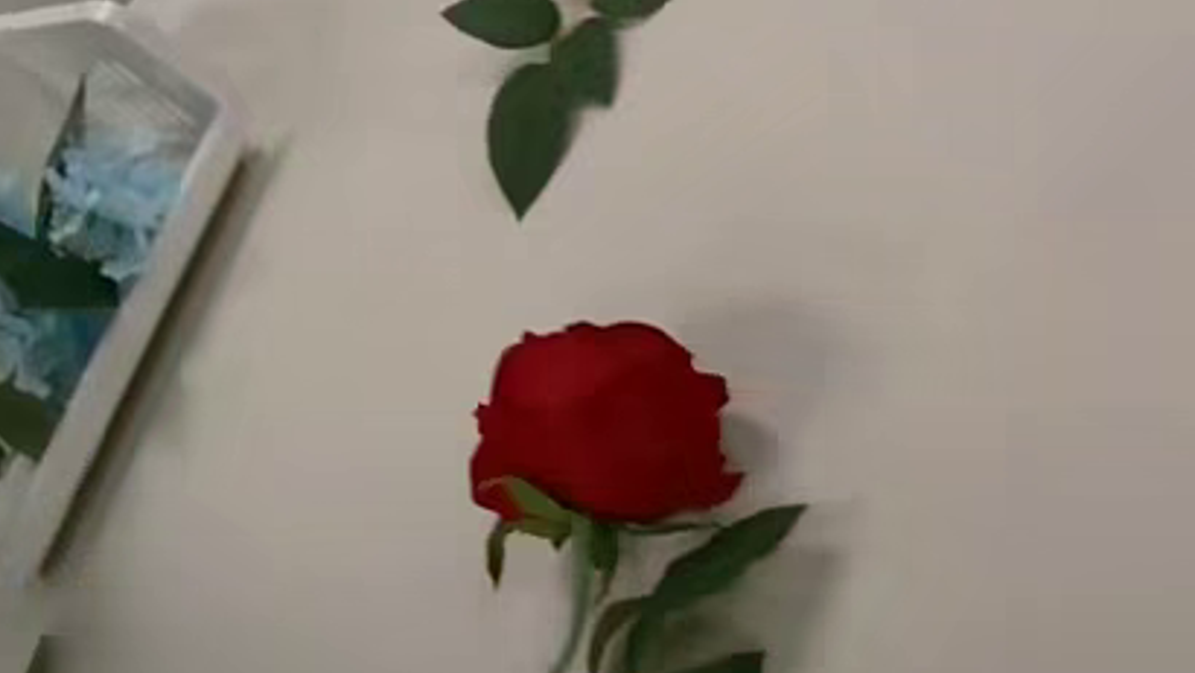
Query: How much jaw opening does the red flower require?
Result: 7.5 centimetres
